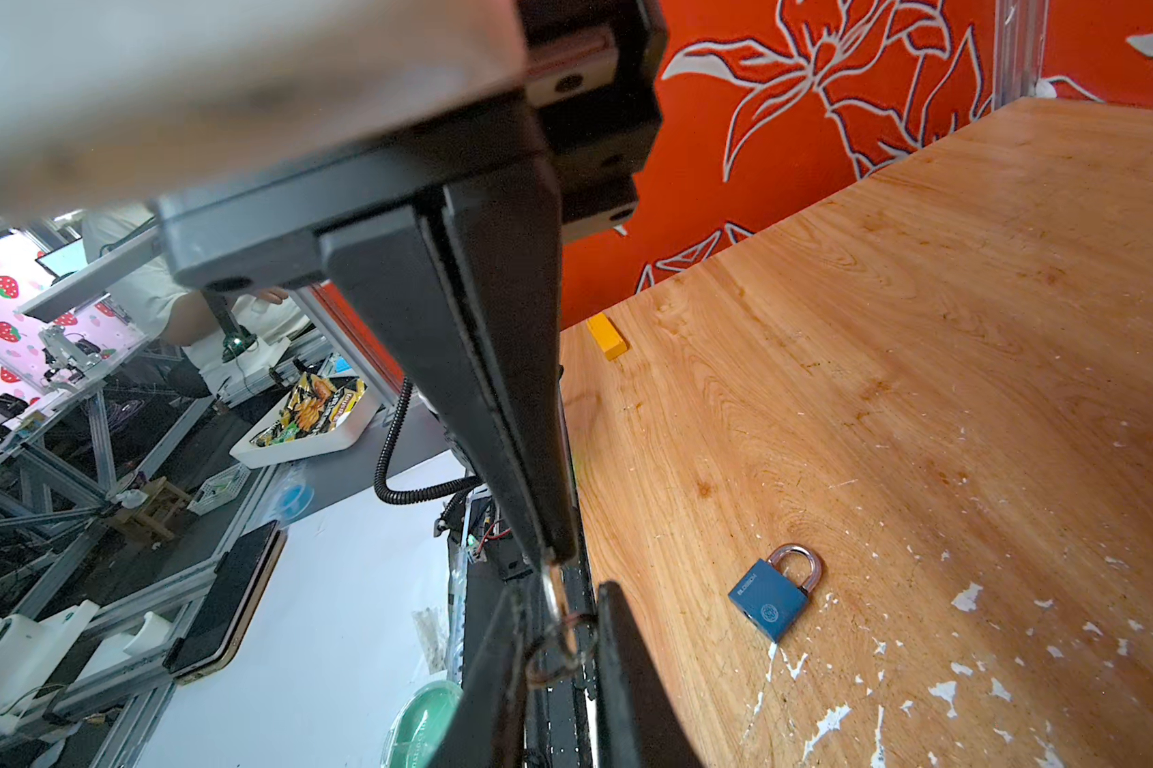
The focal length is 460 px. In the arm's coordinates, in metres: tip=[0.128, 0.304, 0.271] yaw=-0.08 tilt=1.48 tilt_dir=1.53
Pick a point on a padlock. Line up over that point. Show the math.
Padlock: pixel (765, 595)
Spot straight below the gripper: below the picture
Offset right in the picture ≈ 0.039 m
Offset up in the picture ≈ 0.121 m
Picture right, in the arm's axes = (cos(yaw), sin(yaw)) = (cos(-0.08), sin(-0.08)) = (0.997, -0.080)
Picture up, in the arm's axes = (-sin(yaw), cos(yaw)) = (0.080, 0.997)
Move = offset right × picture right + offset up × picture up = 0.039 × (0.997, -0.080) + 0.121 × (0.080, 0.997) = (0.049, 0.118) m
Target = tip + move = (0.128, 0.304) + (0.049, 0.118) = (0.177, 0.422) m
Length of the move = √(0.049² + 0.118²) = 0.128 m
Already lined up (within 0.02 m)? 0.128 ≥ 0.02, so no
